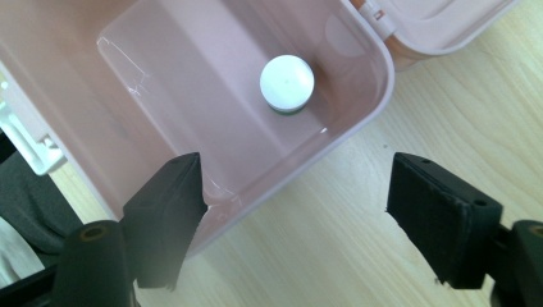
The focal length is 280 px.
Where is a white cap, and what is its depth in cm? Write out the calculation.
Pixel: (287, 82)
Opposite edges: (267, 63), (306, 103)
Span in pixels = sqrt((306 - 267)^2 + (103 - 63)^2) = 56 px
Actual span: about 4.2 cm
Depth = focal length * actual span / span in pixels = 280 * 4.2 / 56 = 21.0 cm
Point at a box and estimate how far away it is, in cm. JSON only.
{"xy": [160, 82], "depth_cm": 26.6}
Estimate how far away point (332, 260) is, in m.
0.261
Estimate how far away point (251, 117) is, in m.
0.263
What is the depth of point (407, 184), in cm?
8.8
